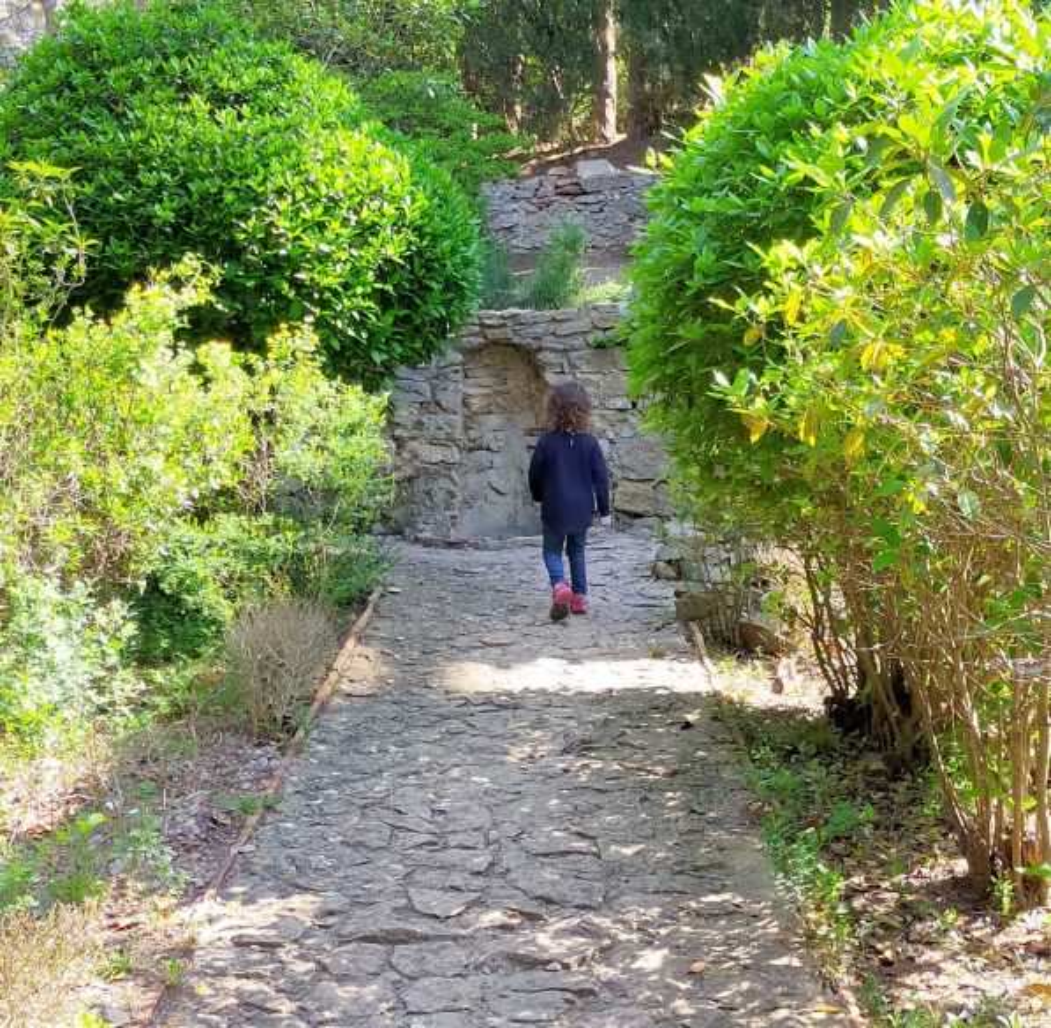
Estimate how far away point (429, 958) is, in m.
3.689
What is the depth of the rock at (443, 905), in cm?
407.8
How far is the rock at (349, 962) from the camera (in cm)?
368.9
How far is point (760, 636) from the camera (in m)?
7.018
